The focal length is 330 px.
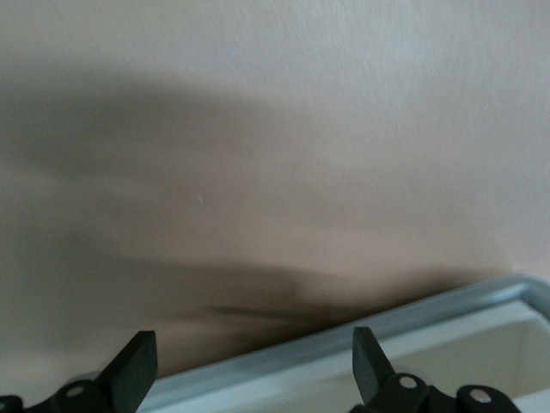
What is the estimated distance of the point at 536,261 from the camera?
192 millimetres

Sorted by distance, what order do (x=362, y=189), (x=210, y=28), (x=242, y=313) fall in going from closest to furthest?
(x=210, y=28) → (x=362, y=189) → (x=242, y=313)

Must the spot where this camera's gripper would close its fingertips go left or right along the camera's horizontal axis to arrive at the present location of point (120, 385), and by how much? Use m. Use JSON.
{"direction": "left", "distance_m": 0.045}

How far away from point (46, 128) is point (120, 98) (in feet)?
0.106

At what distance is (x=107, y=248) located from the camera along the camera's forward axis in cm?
15.5

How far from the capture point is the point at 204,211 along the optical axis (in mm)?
154

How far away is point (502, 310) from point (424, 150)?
106mm

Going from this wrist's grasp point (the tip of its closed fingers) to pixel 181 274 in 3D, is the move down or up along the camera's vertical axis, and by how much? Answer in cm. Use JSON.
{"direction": "up", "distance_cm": 3.0}

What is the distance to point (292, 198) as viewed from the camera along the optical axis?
6.16 inches

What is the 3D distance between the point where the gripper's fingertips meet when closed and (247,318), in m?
0.019

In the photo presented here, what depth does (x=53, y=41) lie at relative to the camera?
120mm

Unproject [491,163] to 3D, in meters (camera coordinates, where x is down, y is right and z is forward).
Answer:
(-0.023, 0.105, 0.162)

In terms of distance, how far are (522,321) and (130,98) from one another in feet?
0.738

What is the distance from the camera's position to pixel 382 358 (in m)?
0.121

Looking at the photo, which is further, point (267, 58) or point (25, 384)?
point (25, 384)

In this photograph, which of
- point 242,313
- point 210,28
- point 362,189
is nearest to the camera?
point 210,28

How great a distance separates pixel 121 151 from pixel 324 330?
0.143 metres

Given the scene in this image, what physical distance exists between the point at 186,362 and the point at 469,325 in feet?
0.525

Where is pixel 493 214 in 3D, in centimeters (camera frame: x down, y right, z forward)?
(0.2, 11.4, 17.4)

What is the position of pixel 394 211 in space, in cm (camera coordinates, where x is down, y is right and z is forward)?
(0.0, 5.8, 16.6)

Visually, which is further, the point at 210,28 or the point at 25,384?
the point at 25,384

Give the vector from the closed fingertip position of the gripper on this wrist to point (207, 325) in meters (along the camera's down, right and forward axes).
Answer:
(0.001, -0.028, 0.017)

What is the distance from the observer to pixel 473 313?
7.30 inches

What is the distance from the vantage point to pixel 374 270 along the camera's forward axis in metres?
0.180

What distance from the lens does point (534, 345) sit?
18.2 centimetres

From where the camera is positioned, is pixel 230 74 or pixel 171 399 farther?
pixel 171 399

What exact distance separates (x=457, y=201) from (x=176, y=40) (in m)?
0.149
